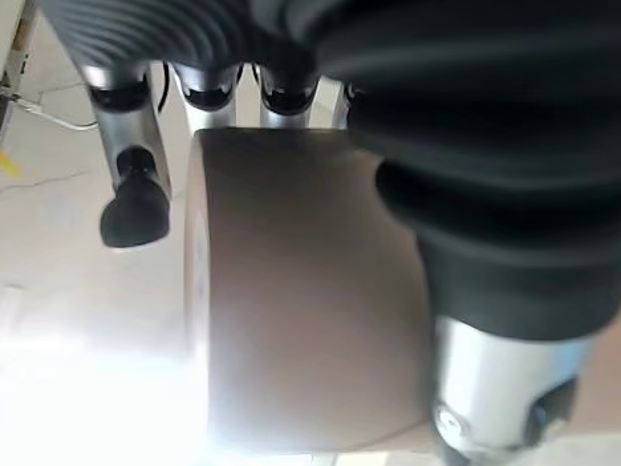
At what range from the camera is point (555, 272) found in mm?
59

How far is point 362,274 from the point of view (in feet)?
0.280

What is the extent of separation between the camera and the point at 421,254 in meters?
0.072

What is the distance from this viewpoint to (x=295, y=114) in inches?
5.45

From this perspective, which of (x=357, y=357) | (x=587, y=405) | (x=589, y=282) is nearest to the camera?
(x=589, y=282)

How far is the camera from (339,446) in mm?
88

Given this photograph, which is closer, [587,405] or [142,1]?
[142,1]

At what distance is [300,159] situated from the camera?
0.327 feet

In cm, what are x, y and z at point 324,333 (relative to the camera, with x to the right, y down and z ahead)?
(0.3, 2.1, 8.2)

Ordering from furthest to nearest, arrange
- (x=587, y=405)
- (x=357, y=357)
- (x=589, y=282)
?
(x=587, y=405) → (x=357, y=357) → (x=589, y=282)

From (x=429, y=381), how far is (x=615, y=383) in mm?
55

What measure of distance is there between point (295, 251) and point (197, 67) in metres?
0.042

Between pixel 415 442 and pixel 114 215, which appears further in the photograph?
pixel 114 215

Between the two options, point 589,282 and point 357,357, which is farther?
point 357,357

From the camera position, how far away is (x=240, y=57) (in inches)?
3.33

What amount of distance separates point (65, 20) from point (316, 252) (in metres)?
0.063

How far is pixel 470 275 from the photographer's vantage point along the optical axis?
2.47 inches

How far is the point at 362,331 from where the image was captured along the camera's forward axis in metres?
0.083

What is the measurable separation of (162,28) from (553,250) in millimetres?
69

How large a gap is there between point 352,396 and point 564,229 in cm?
5.1

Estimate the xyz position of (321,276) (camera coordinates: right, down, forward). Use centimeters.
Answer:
(0.2, 0.9, 8.4)

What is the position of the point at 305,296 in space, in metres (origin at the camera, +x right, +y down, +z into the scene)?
(-0.001, 0.013, 0.082)
